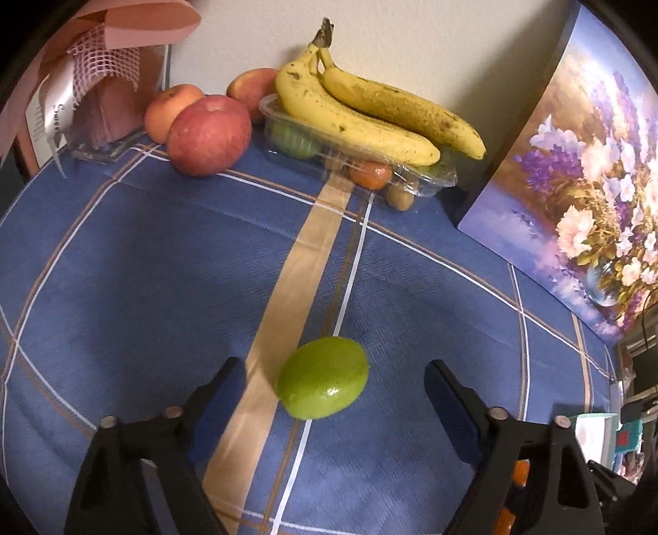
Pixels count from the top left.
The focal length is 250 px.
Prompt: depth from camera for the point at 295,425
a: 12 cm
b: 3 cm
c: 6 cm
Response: a

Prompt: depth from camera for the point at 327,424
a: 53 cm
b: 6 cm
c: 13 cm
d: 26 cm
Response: c

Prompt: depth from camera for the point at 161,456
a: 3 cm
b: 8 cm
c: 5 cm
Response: c

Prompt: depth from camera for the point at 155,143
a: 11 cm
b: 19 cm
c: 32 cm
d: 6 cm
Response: b

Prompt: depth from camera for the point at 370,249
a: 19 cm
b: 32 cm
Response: a

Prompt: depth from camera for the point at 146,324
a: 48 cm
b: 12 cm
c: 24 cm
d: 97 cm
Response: b

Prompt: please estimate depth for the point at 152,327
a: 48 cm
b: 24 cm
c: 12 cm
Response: c

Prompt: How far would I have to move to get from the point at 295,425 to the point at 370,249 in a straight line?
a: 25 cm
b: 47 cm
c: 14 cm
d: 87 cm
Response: c

